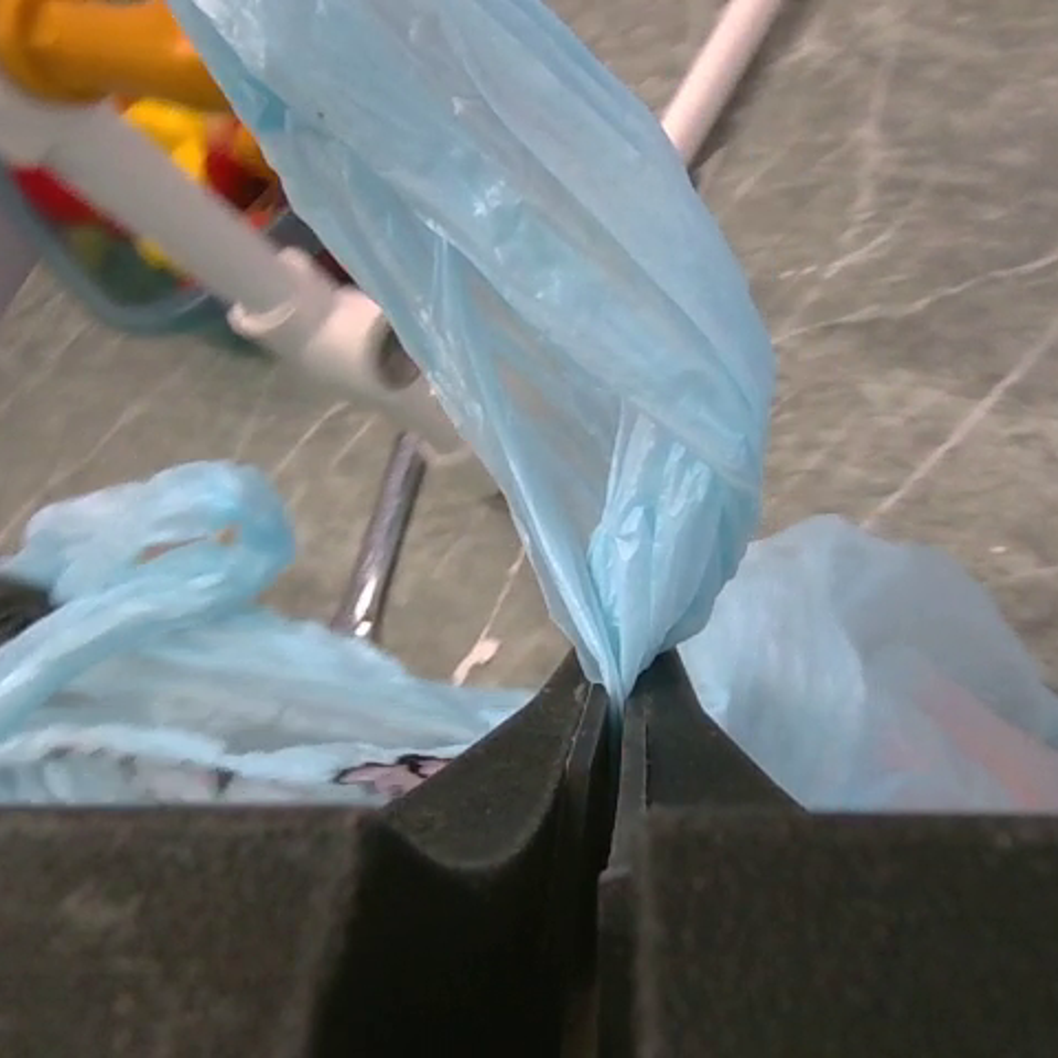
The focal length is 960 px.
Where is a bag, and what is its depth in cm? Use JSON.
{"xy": [618, 673], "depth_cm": 11.2}
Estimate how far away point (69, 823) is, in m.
0.033
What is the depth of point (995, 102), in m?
0.483
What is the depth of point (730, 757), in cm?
9.1
